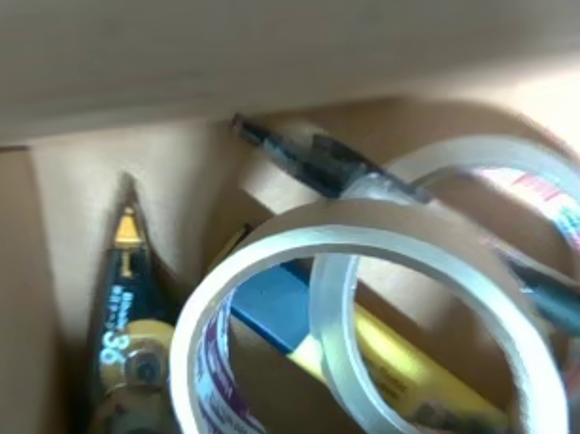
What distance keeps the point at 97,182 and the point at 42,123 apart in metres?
0.099

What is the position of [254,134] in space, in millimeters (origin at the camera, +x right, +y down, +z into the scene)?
(-11, -23, 176)

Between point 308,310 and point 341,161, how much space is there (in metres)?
0.043

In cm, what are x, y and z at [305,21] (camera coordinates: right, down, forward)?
(0.2, -2.6, 8.3)

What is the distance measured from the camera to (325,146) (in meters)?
0.168

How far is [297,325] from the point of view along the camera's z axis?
0.177 m

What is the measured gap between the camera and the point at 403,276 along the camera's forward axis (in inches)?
7.62

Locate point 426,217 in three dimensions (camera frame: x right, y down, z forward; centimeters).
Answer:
(3.0, 0.0, 14.4)

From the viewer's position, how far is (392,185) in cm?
16.5

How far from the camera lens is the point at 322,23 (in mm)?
83

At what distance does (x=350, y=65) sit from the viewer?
0.084 metres

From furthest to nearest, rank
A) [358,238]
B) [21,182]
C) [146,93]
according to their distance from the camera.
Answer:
1. [21,182]
2. [358,238]
3. [146,93]

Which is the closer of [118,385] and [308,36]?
[308,36]

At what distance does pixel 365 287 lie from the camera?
0.634 ft

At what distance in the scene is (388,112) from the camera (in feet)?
0.610

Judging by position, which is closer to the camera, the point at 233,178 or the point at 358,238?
the point at 358,238

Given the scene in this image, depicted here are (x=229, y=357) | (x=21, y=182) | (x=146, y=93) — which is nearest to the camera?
(x=146, y=93)

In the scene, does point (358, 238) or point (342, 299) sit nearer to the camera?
point (358, 238)

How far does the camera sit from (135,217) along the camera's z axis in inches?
7.15

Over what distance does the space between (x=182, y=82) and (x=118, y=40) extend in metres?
0.010

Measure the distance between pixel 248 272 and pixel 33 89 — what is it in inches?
2.93
